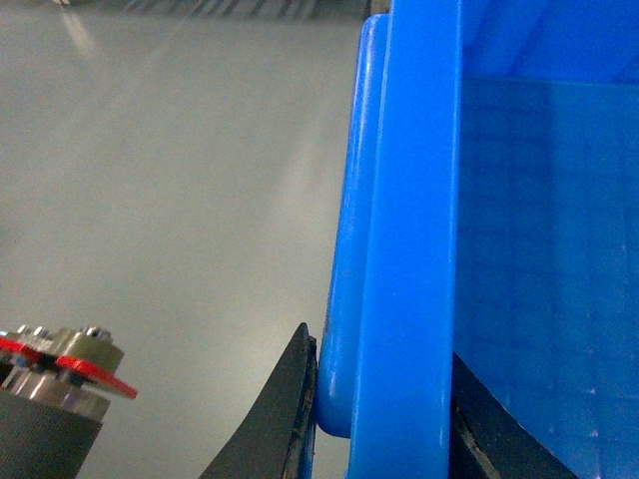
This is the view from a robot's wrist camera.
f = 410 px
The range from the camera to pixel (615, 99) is 0.253 meters.
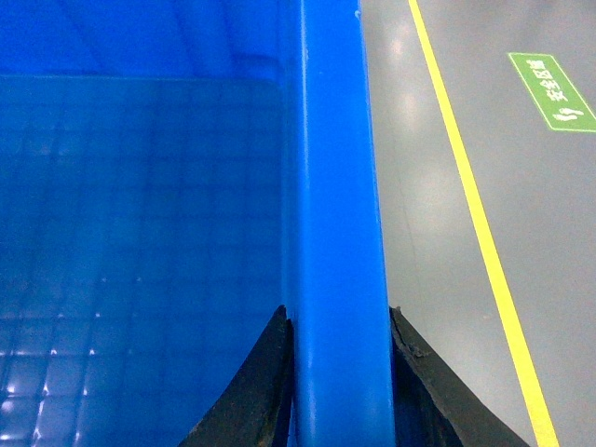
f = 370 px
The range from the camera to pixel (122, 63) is 0.253 meters.
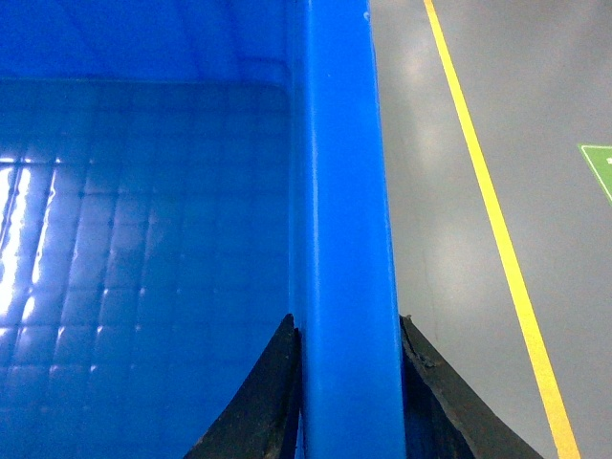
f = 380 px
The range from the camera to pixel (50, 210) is 0.236 meters.
